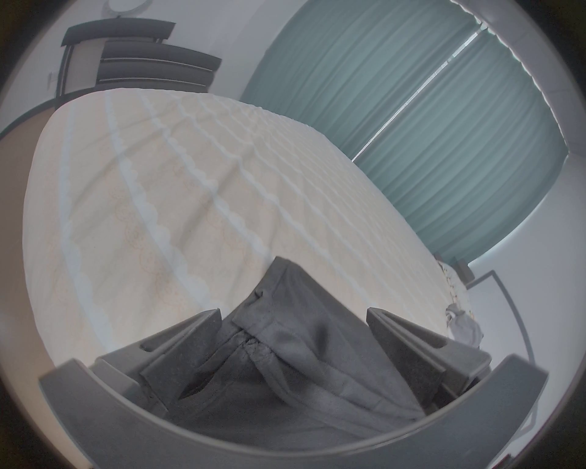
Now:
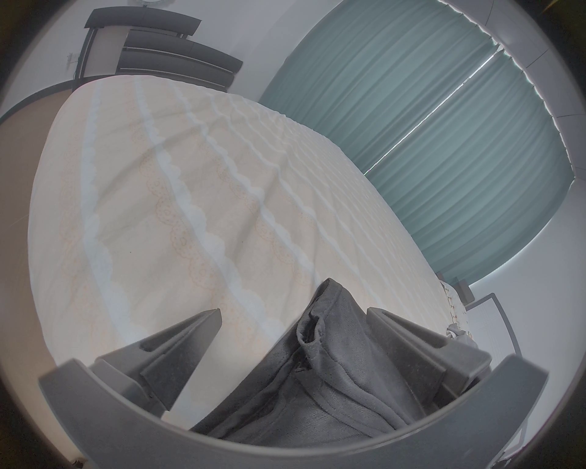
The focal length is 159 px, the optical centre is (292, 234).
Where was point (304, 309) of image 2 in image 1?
[252, 290]
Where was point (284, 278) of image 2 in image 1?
[233, 263]
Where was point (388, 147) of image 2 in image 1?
[375, 130]
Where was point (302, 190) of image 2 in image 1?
[267, 178]
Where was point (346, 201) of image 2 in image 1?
[323, 186]
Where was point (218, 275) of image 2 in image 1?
[163, 262]
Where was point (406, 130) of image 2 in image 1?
[392, 112]
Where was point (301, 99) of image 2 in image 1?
[283, 90]
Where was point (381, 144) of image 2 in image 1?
[368, 128]
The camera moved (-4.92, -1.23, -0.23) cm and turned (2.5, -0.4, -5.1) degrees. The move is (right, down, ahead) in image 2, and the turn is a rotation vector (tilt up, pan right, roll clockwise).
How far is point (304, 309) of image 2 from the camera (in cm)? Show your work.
Same point in image 1: (252, 290)
Lens distortion: small
Corrected for the turn = (252, 290) rotated by (-2.5, 0.4, 5.1) degrees = (247, 294)
Parallax in x = 247 - 304 = -57 px
Pixels from centre = 247 - 292 = -45 px
Depth = (focal length * move right - pixels from centre * move ahead) / parallax = (159 * (-4.92) - (-45) * (-0.23)) / (-57) = (-782.28 - 10.35) / (-57) = -792.63 / (-57) = 13.9 cm
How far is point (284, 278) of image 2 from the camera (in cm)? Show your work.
Same point in image 1: (233, 263)
Lens distortion: small
Corrected for the turn = (233, 263) rotated by (-2.5, 0.4, 5.1) degrees = (231, 265)
Parallax in x = 231 - 284 = -53 px
Pixels from centre = 231 - 292 = -61 px
Depth = (focal length * move right - pixels from centre * move ahead) / parallax = (159 * (-4.92) - (-61) * (-0.23)) / (-53) = (-782.28 - 14.03) / (-53) = -796.31 / (-53) = 15.0 cm
